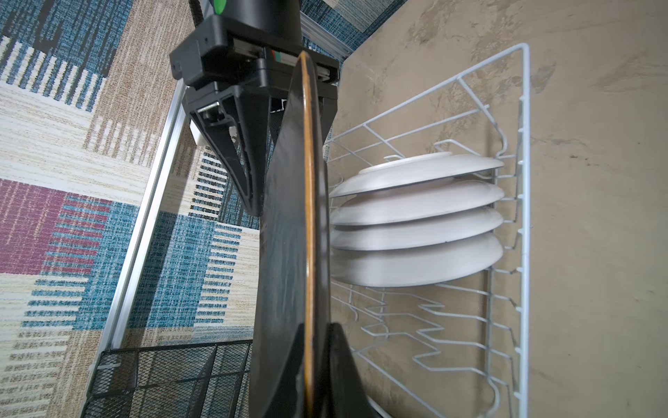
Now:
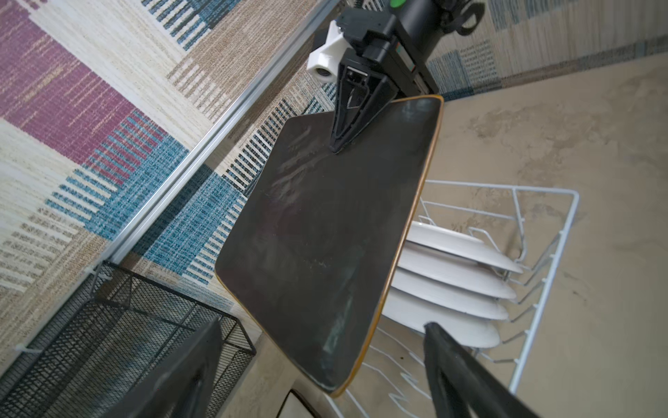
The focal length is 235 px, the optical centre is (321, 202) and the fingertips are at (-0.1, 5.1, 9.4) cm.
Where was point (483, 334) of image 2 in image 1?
[486, 251]
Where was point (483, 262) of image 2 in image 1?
[458, 173]
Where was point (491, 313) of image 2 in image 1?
[485, 226]
